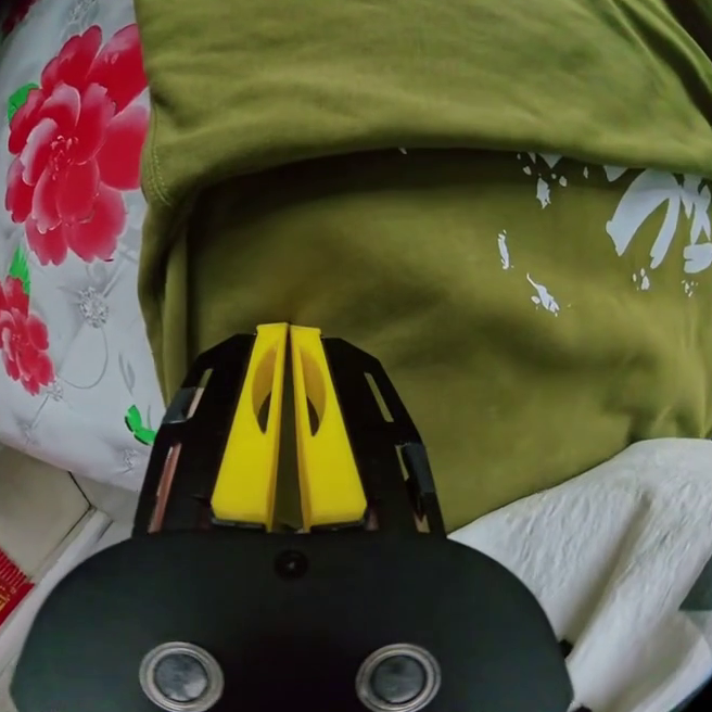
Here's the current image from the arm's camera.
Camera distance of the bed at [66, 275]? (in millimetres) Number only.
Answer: 161
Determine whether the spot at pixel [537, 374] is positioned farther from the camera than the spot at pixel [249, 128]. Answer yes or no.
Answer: yes
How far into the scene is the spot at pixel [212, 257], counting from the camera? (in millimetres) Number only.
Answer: 149
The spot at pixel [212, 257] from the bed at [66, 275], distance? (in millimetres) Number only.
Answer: 146
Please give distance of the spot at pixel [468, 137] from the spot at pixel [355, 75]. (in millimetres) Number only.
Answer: 62
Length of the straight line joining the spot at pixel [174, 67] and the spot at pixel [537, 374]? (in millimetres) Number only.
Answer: 275
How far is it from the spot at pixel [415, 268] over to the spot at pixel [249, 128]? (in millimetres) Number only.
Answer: 104
